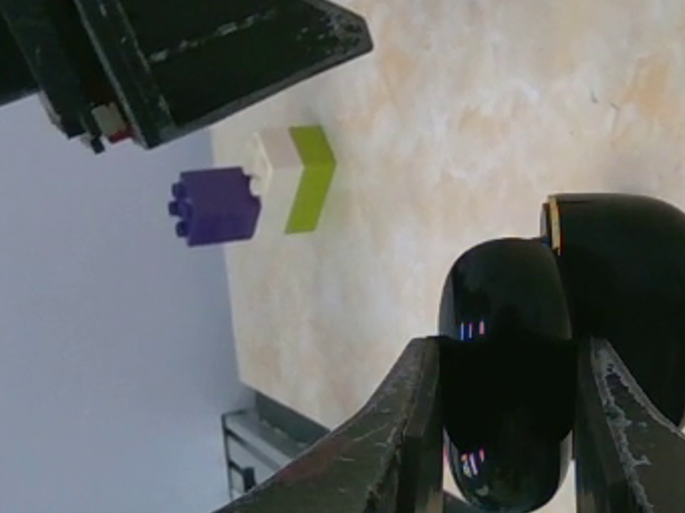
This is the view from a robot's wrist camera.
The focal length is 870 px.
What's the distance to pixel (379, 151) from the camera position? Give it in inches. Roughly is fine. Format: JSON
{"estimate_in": 18}
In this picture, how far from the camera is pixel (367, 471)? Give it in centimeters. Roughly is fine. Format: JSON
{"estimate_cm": 9}
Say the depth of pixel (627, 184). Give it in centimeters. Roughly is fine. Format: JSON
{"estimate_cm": 28}
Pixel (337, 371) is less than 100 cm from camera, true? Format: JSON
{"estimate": true}
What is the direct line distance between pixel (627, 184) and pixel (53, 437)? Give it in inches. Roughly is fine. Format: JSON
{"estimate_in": 25}
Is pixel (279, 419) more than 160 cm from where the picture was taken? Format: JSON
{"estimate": false}
